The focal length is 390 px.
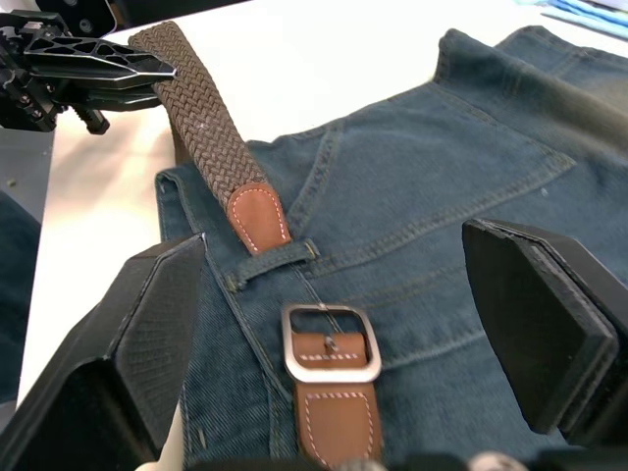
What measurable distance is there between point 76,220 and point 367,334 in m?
0.209

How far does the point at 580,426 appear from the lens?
64mm

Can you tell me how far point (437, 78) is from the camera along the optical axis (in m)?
0.347

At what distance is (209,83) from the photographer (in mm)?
246

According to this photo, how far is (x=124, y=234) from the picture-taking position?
0.247m

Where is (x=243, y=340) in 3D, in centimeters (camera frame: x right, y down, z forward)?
(-3.4, 5.6, 19.1)

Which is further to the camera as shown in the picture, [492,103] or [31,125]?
[492,103]

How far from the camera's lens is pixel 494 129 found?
30.4 centimetres

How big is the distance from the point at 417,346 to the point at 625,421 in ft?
0.443

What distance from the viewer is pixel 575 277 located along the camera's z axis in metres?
0.066

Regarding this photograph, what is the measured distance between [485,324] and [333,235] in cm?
16.0

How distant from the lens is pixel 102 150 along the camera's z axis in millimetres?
309

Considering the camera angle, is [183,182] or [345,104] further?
[345,104]

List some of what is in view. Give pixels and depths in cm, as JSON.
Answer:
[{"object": "buckle", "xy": [331, 341], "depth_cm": 17.1}]

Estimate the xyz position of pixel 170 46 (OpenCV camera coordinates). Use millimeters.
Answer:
(-93, -119, 250)

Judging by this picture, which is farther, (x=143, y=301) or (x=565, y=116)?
(x=565, y=116)

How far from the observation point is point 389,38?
1.306 ft

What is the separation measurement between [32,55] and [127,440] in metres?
0.236
